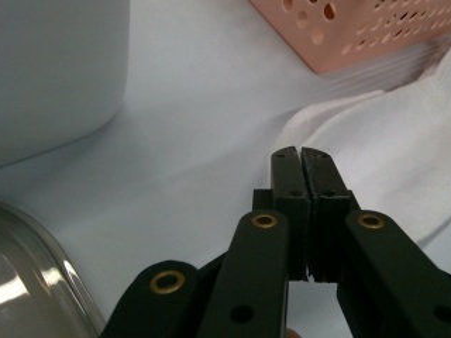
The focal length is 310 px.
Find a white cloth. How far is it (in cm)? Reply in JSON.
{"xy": [424, 149], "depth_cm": 17.4}
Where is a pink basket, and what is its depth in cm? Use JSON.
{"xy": [338, 31], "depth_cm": 17.2}
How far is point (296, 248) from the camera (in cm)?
7.9
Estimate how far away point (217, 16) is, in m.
0.198
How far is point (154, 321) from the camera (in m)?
0.049
